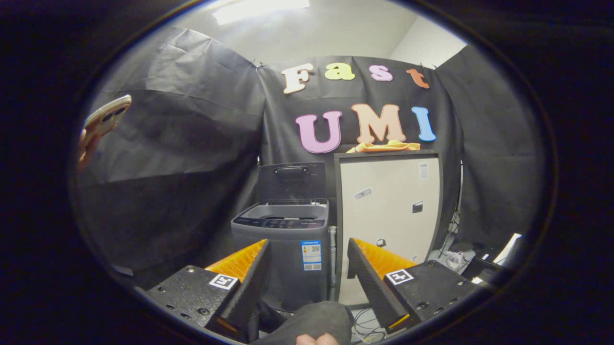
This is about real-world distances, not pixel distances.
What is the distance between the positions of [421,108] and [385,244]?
1.061 meters

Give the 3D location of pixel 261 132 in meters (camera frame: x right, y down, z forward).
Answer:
(-0.313, -0.336, 0.920)

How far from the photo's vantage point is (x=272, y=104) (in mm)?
946

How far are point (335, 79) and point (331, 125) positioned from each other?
0.436 meters

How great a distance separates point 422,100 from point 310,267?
1.358m

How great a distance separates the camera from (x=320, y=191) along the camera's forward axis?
2.501ft

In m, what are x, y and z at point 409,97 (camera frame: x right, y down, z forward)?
(0.710, -0.676, 0.815)

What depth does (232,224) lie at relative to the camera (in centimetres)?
50.7

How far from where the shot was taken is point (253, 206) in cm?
73.1

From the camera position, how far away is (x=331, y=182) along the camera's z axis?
963mm

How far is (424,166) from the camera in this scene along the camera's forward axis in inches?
15.45

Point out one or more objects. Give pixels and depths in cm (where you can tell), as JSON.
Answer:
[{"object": "tall beige cabinet", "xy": [389, 211], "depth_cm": 42.0}, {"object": "grey top-loading washing machine", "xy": [283, 249], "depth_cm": 46.6}, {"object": "phone", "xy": [106, 117]}]

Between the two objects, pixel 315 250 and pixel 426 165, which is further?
pixel 315 250

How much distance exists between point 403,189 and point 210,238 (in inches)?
32.78

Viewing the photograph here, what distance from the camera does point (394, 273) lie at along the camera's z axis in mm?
65

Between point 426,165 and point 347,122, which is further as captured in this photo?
point 347,122

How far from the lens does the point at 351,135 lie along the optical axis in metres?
0.899

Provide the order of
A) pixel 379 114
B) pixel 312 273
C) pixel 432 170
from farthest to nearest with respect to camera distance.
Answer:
1. pixel 379 114
2. pixel 312 273
3. pixel 432 170
